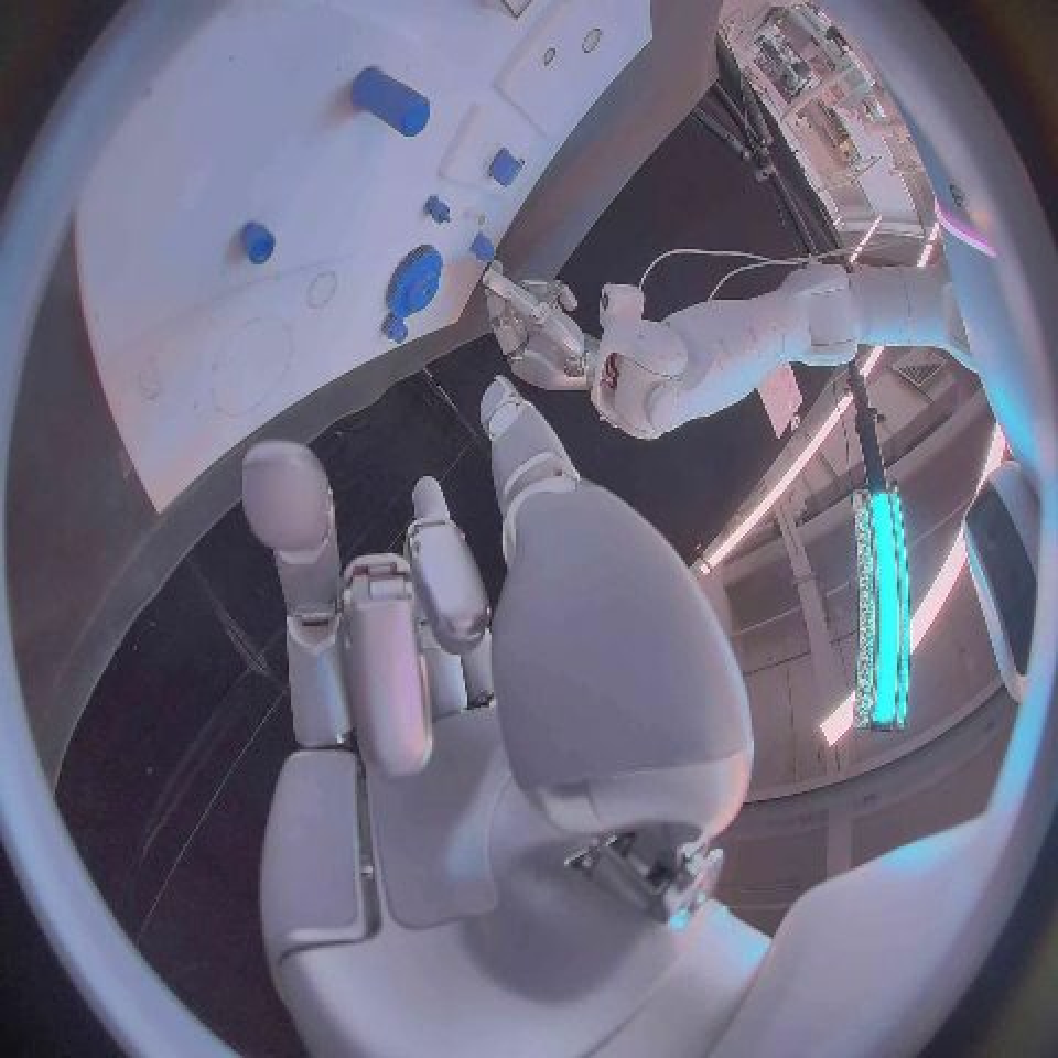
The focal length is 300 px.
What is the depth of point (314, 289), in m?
0.142
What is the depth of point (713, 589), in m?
2.228
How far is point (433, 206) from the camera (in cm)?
17.1
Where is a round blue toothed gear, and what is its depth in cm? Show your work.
Position in the image: (413, 285)
Edge pixels: (393, 314), (435, 252)
Span in the image = √((435 − 393)² + (314 − 252)²) = 75 px
Real span ≈ 5.9 cm
Depth = focal length × real span / span in the image = 300 × 5.9 / 75 = 23.6 cm
